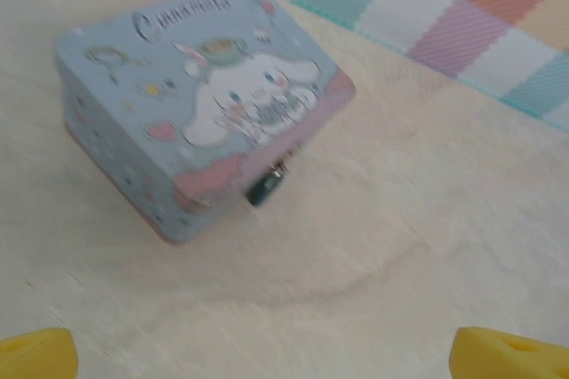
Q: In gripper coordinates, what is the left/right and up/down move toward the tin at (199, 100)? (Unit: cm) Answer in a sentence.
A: Aligning the claw with the tin at (199, 100) in gripper coordinates takes 3.7 cm left and 3.1 cm up.
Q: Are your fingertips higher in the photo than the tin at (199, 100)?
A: No.
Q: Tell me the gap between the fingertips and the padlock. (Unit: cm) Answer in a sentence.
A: The distance from the fingertips to the padlock is 19.2 cm.
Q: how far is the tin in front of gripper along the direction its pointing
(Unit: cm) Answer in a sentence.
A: The fingertips would draw level with the tin after a forward move of 16.0 cm.
